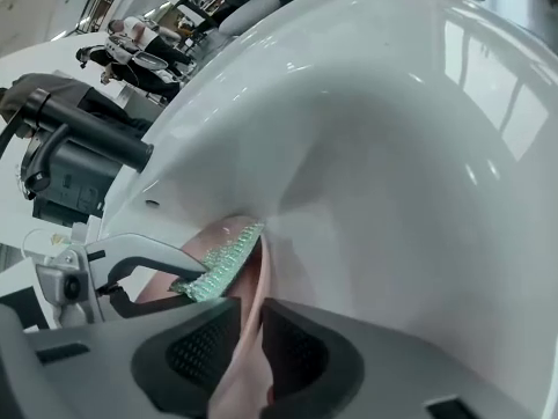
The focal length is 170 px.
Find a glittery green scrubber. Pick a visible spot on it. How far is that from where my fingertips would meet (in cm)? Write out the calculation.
Where the fingertips would meet: pixel (246, 295), depth ≈ 10.7 cm
Glittery green scrubber: pixel (225, 262), depth ≈ 15.2 cm
Forward = object depth − fingertip depth = 15.2 − 10.7 = 4.5 cm
Right of the fingertips ≈ -2.2 cm
Down from the fingertips ≈ -0.9 cm
Total distance = √(forward² + right² + down²) = √(4.5² + (-2.2)² + (-0.9)²) = 5.1 cm
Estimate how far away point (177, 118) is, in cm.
17.6
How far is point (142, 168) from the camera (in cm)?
20.8
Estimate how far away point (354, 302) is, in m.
0.120
